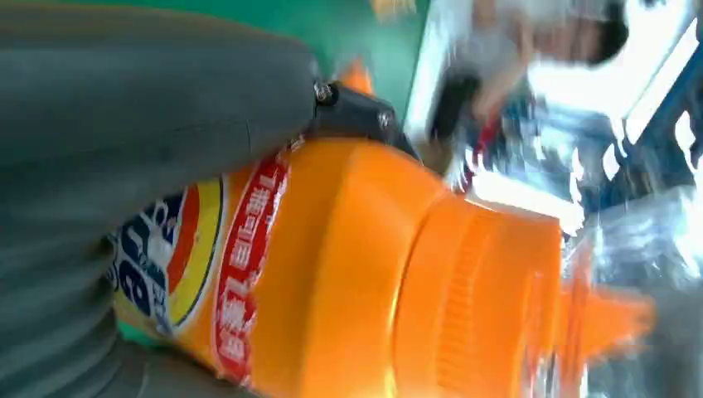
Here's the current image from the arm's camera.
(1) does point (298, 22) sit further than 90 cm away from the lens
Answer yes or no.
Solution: No
